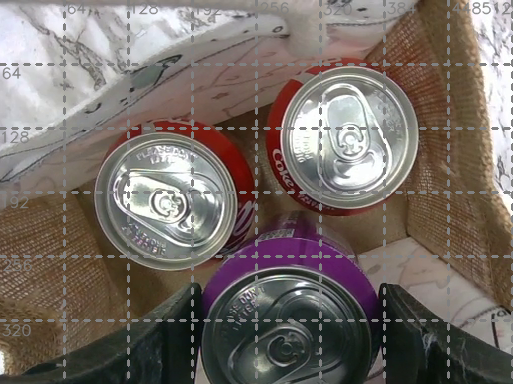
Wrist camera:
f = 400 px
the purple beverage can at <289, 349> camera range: 12.3 cm
